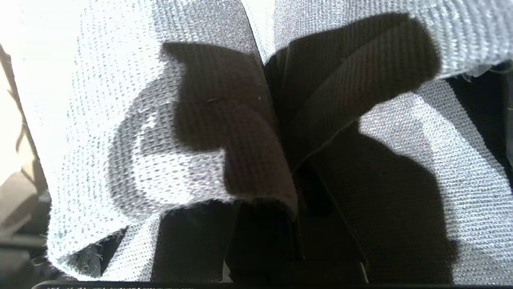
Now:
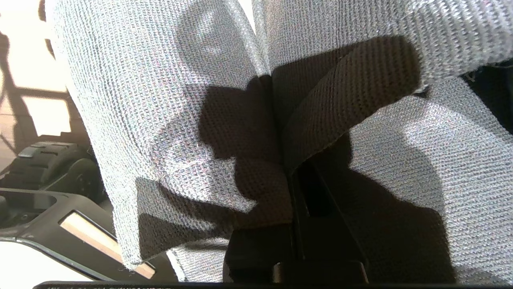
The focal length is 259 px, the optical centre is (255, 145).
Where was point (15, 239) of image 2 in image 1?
out of view
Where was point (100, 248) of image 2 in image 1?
out of view
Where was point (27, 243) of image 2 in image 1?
out of view
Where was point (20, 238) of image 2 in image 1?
out of view
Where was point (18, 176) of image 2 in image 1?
[37, 225]
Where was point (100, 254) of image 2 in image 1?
out of view
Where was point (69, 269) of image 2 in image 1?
out of view
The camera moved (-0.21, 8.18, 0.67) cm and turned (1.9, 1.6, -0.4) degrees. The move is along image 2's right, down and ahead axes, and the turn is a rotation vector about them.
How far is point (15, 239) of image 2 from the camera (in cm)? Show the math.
Match in image 1: out of view, so can't triangulate
Depth by eye ≈ 23.1 cm
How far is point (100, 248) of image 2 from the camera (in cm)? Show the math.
Match in image 1: out of view, so can't triangulate
Depth by eye ≈ 27.5 cm
